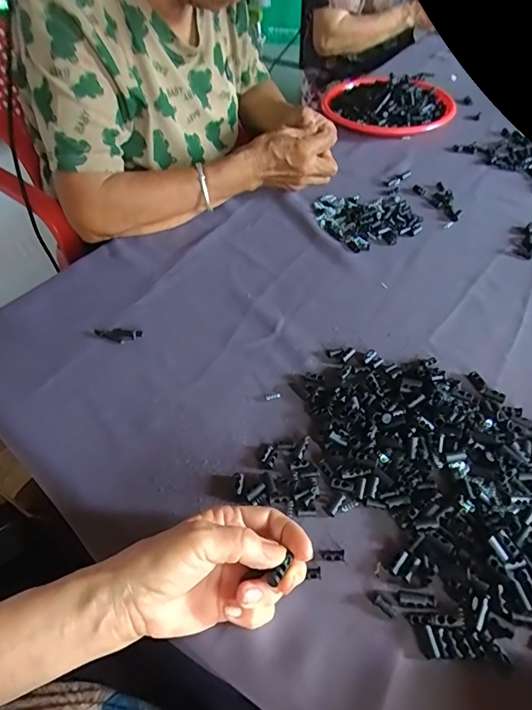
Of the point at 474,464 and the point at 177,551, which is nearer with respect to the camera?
the point at 177,551

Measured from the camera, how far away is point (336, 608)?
303 millimetres

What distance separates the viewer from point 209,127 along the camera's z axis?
70.6 cm

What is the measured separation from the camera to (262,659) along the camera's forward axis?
286mm

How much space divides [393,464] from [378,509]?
0.127 ft

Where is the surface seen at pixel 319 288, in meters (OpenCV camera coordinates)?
(0.063, -0.078, 0.523)

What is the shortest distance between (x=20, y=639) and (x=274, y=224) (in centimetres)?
51.4

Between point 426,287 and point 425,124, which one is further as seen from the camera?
point 425,124

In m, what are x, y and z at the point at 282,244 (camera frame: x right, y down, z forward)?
(0.021, -0.142, 0.574)

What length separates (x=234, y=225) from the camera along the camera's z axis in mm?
613

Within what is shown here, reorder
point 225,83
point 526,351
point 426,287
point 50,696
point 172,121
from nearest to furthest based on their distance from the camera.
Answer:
point 50,696, point 526,351, point 426,287, point 172,121, point 225,83

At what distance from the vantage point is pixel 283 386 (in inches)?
16.88

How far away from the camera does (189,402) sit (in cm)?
41.7

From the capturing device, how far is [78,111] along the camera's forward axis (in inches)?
21.02

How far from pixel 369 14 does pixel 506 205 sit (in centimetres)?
80.2

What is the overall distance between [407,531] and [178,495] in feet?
0.589

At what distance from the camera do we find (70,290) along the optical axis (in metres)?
0.509

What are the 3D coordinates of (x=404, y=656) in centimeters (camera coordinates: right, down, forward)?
(8.8, 19.3, 28.4)

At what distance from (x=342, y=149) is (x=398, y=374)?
49.6 centimetres

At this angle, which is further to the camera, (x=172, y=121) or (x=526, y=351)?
(x=172, y=121)

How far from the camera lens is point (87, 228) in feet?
1.884

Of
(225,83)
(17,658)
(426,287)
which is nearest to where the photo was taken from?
(17,658)

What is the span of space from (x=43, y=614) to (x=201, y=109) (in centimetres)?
67.2
